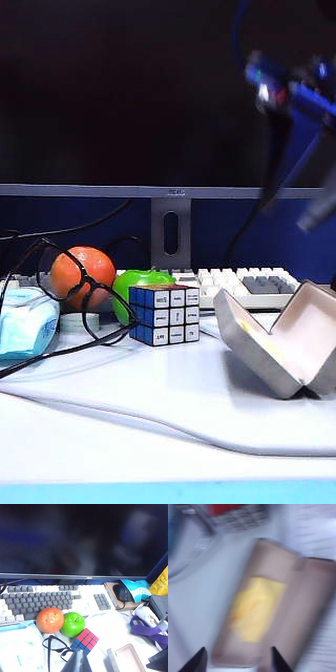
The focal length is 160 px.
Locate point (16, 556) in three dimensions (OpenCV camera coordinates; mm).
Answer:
(-144, -68, 355)

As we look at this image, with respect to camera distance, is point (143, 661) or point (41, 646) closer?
point (41, 646)

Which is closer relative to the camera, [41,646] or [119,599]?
[41,646]

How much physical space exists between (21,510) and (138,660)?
524mm

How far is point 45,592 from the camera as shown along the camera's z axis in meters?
0.571

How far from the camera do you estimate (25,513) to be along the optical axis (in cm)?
29.5

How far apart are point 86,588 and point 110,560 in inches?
8.29

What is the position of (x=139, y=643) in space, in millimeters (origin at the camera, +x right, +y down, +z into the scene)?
(218, 217, 614)

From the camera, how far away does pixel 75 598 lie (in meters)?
0.609

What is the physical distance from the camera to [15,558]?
0.358 metres

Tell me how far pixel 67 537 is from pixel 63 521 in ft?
0.132

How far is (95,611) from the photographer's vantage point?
0.618 metres

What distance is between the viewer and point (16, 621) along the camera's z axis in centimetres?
46.1

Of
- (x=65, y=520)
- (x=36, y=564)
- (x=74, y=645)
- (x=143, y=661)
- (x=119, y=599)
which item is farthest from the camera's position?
(x=119, y=599)

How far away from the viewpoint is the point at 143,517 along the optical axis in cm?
41.6

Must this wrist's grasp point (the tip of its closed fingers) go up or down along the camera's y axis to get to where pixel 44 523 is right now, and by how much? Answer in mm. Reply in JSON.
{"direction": "up", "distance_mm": 166}

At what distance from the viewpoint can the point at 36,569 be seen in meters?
0.405

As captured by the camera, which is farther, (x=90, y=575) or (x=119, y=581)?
(x=119, y=581)

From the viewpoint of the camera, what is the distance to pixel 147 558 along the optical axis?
22.81 inches

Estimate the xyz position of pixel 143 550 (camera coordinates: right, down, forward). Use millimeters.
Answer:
(204, -126, 531)

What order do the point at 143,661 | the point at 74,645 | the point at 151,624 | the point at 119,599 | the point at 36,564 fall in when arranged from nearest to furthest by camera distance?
1. the point at 36,564
2. the point at 74,645
3. the point at 143,661
4. the point at 151,624
5. the point at 119,599

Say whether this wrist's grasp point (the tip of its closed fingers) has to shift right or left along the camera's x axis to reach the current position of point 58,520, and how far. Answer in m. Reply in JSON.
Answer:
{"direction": "left", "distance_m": 0.049}

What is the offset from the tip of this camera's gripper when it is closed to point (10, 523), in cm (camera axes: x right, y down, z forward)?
(-13.0, -15.5, 20.3)

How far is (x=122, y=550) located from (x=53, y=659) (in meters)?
0.381

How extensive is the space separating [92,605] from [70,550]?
28.8 cm

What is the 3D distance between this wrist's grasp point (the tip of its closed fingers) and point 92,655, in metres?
0.454

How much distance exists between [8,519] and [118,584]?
62.9 cm
